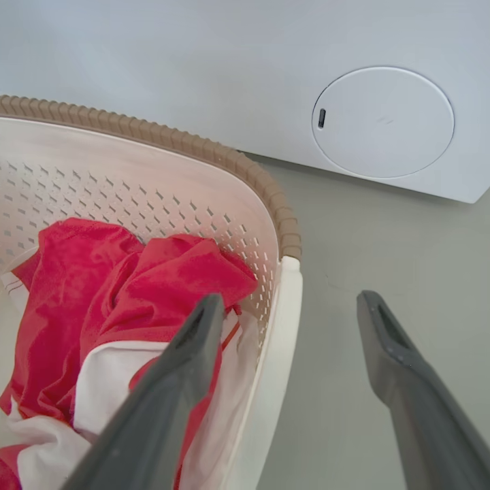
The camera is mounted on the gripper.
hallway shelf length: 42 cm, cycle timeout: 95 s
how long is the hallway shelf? 42 cm
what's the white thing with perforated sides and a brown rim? a laundry basket
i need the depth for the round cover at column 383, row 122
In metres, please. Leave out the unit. 0.240
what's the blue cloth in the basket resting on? The cloth in the basket is red and white, not blue.
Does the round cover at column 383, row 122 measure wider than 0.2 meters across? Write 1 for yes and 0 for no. 0
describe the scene A pale plastic basket with a brown braided-look rim sits on a grey floor, holding red and white fabric. Behind it is the lower part of a white appliance, and two dark gripper fingers reach in from the bottom of the frame.
